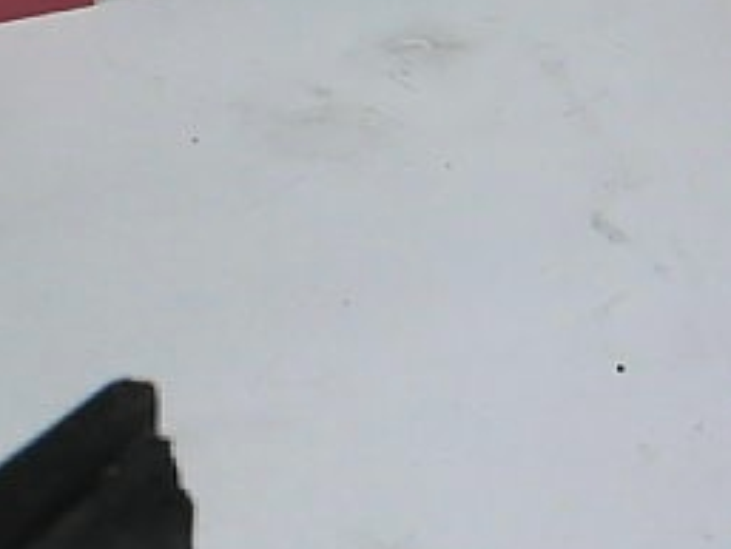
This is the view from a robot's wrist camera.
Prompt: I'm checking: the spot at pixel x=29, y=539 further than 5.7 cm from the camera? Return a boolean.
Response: True

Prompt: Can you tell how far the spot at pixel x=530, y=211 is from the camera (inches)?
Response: Roughly 18.5 in.

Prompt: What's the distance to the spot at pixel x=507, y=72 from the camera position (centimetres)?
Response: Maybe 50.6 cm.

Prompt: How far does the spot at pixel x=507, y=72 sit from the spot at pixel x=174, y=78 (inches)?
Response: That's roughly 4.7 in.

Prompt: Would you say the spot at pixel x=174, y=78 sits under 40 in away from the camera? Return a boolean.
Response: True

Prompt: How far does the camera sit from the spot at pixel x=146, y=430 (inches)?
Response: Depth: 4.2 in.

